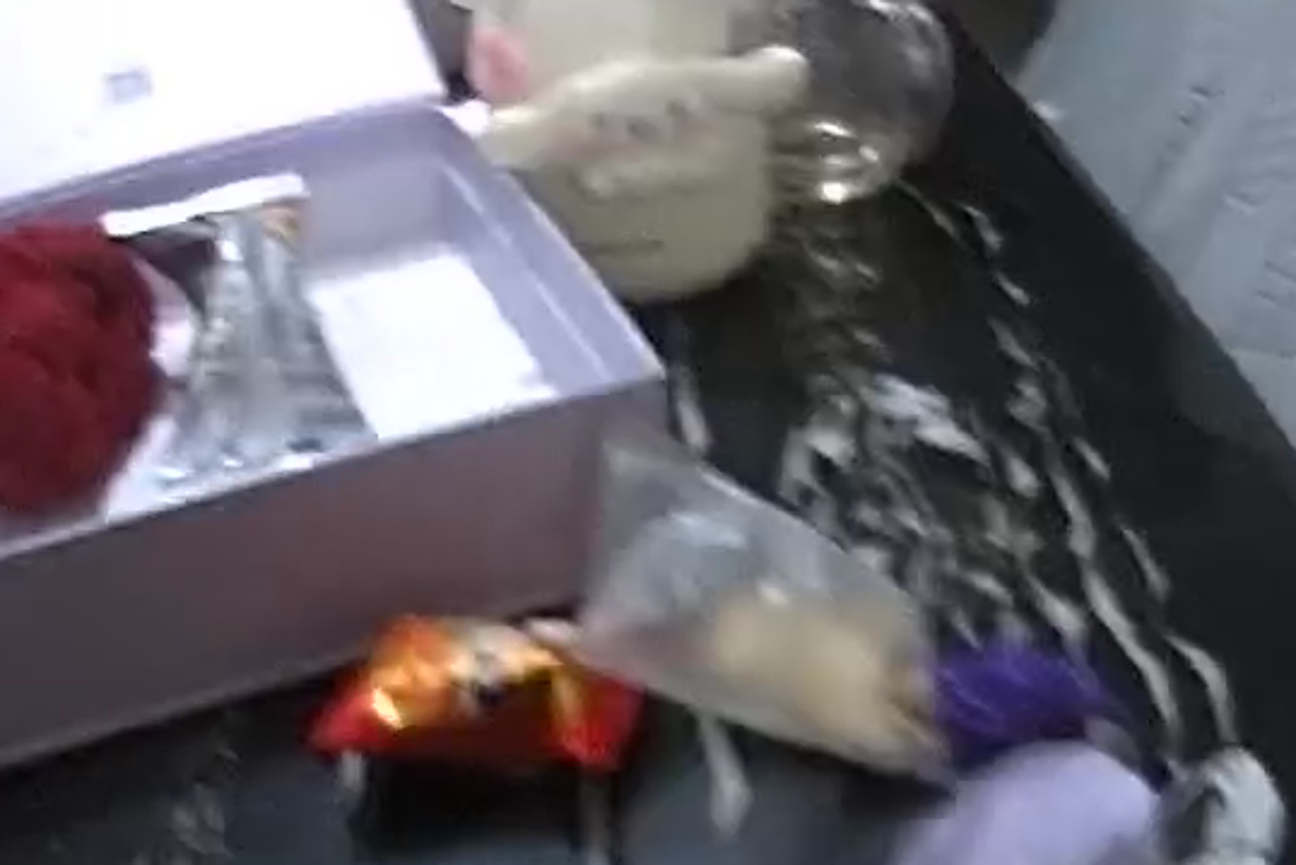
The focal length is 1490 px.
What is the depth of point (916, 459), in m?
0.424
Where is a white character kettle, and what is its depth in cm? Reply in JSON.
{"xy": [610, 1], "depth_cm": 42.7}
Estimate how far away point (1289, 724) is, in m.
0.333
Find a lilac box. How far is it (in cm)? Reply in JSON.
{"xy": [490, 360], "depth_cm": 47.2}
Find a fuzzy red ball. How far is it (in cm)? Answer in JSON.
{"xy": [34, 350], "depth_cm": 38.9}
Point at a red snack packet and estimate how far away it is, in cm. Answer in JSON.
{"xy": [451, 685], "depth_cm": 31.4}
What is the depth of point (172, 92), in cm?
50.2
